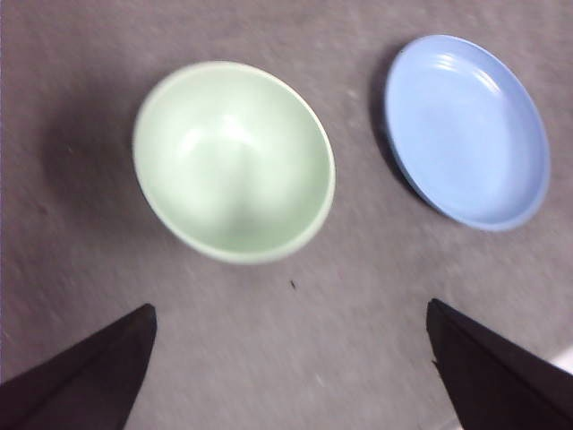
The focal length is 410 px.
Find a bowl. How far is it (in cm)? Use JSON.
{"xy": [235, 161], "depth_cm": 31.8}
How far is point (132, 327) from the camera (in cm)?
10.6
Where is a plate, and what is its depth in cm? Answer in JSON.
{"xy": [467, 130], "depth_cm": 43.0}
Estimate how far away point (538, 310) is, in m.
0.412
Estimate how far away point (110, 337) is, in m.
0.099
